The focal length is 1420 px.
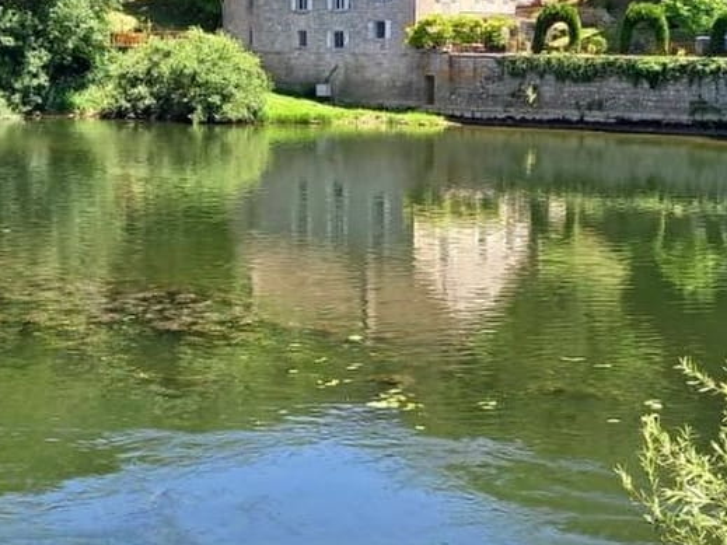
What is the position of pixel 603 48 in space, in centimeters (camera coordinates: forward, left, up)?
(5979, -1025, 959)

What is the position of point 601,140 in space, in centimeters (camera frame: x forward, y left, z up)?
(5406, -917, 508)

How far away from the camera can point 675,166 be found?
46607mm

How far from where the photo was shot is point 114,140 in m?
53.5

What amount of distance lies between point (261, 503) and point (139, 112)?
47.3 metres

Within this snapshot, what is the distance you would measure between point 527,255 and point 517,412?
1156cm

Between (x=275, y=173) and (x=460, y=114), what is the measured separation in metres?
18.5

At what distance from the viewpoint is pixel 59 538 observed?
15732 millimetres

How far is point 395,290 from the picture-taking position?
28.2 m

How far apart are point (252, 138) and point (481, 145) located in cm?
914

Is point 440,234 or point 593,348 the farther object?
point 440,234

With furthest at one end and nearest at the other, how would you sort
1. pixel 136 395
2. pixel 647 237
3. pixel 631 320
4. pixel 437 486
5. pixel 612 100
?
1. pixel 612 100
2. pixel 647 237
3. pixel 631 320
4. pixel 136 395
5. pixel 437 486

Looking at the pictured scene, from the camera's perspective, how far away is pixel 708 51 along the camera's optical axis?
186 ft

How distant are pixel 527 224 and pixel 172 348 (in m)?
14.2

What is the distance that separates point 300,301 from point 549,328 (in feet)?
16.5

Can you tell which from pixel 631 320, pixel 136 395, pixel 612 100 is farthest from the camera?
pixel 612 100

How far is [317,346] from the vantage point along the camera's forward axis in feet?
78.6

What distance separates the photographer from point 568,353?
2323 centimetres

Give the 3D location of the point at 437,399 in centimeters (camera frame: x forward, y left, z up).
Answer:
(2092, -109, -185)

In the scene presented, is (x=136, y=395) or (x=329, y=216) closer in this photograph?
(x=136, y=395)

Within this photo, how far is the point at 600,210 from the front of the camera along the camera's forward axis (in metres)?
37.7

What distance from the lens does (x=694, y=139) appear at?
176 ft

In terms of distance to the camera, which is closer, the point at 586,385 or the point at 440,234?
the point at 586,385
